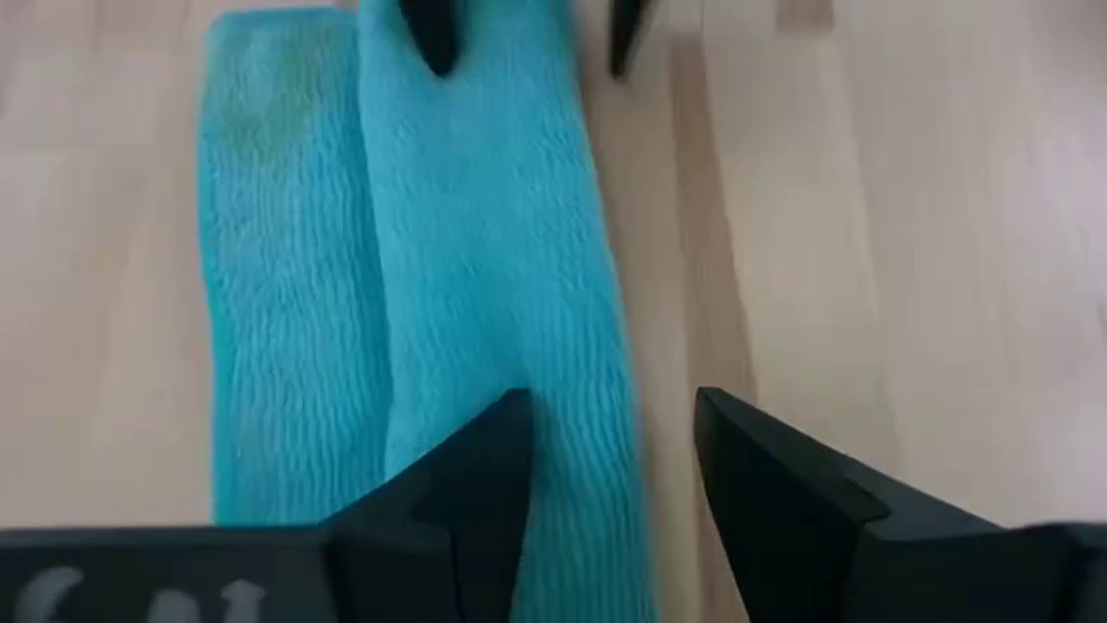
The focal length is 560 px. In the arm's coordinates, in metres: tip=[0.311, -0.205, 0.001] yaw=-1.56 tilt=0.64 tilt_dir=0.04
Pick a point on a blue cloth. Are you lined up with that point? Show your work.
Blue cloth: pixel (471, 301)
Where the gripper would land if it went straight down: (604, 425)
Gap right in the image ≈ -0.029 m
Gap up in the image ≈ 0.025 m
Image right, in the arm's axes = (cos(yaw), sin(yaw)) = (cos(-1.56), sin(-1.56)) = (0.011, -1.000)
Image up, in the arm's axes = (-sin(yaw), cos(yaw)) = (1.000, 0.011)
Move = gap right * image right + gap up * image up = -0.029 * (0.011, -1.000) + 0.025 * (1.000, 0.011) = (0.025, 0.029) m
Target = tip + move = (0.311, -0.205) + (0.025, 0.029) = (0.336, -0.176) m
Length of the move = sqrt(0.025^2 + 0.029^2) = 0.038 m
Lined up (within 0.02 m)? 0.038 >= 0.02, so no
